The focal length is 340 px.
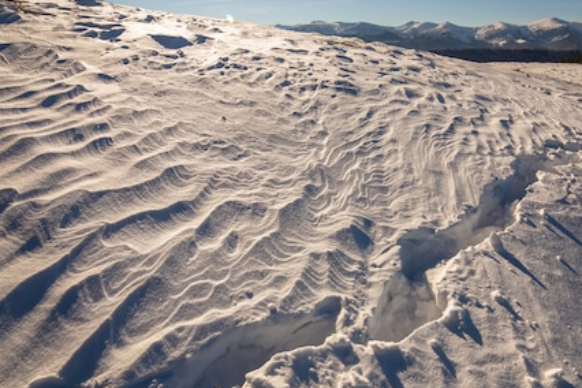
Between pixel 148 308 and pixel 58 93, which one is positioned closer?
pixel 148 308

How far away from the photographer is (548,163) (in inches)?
159

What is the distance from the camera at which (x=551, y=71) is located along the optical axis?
13642 millimetres

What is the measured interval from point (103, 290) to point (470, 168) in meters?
3.81

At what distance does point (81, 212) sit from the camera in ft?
9.54

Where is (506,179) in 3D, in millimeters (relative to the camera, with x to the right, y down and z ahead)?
(2534, -172, 3689)

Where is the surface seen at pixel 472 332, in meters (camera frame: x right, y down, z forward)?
(1.23, 0.94, 2.12)

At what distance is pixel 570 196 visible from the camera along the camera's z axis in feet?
10.9

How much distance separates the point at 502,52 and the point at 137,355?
53.6 meters

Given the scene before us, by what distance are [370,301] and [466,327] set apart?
68cm

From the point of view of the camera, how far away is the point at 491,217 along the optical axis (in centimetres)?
328

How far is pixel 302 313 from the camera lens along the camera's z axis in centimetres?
231

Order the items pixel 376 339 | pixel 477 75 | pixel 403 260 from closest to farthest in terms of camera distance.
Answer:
pixel 376 339 < pixel 403 260 < pixel 477 75

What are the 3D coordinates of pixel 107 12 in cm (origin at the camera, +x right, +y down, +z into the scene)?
(-423, -428, 921)

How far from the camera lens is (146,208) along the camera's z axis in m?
3.06

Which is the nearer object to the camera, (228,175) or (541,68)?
(228,175)

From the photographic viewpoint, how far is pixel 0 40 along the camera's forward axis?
5.45 meters

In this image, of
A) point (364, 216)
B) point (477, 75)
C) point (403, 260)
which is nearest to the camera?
point (403, 260)

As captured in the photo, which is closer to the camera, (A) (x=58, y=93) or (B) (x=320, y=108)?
(A) (x=58, y=93)

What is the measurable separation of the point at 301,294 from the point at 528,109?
5.91 m

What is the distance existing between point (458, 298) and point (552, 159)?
3.09 meters

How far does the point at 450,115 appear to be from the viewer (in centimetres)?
533

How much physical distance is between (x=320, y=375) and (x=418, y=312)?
0.91 metres
